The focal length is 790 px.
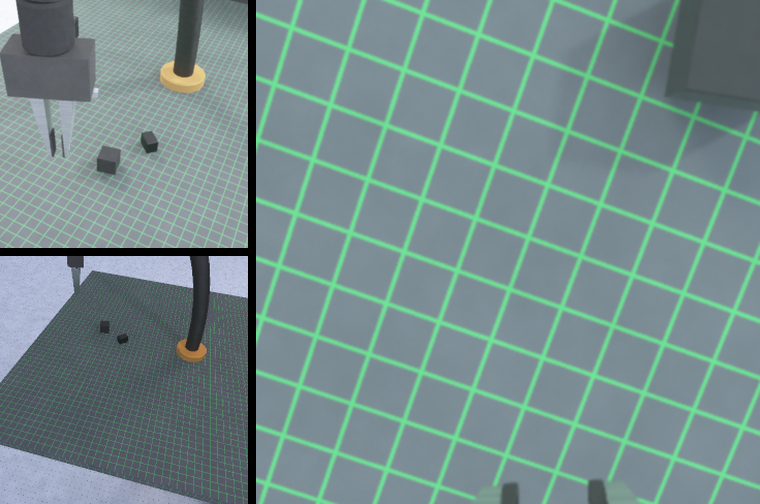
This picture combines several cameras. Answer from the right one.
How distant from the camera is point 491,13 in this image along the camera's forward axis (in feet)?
0.711

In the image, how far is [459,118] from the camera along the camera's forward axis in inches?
8.70

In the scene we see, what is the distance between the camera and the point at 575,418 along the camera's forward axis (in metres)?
0.232

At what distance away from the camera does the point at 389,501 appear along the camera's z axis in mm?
237

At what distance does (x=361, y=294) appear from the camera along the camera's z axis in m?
0.229

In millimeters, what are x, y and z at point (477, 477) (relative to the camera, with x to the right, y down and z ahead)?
(-9, 67, 235)

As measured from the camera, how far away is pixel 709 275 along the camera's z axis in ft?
0.739

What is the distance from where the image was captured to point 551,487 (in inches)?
9.27

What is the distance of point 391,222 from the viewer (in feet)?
0.740

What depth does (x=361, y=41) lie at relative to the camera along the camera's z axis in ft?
0.718
